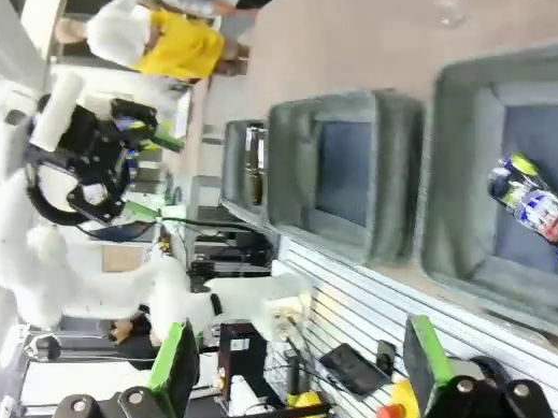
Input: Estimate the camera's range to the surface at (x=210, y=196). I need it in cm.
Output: 316.7 centimeters, roughly.
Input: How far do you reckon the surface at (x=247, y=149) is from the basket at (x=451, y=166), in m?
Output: Estimated: 0.607 meters.
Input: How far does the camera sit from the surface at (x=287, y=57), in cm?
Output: Maybe 87.7 centimeters.
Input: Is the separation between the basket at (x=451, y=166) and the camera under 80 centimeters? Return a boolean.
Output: True
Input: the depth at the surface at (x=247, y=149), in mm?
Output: Roughly 928 millimeters.
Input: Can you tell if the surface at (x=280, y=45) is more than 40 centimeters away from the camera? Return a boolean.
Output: True
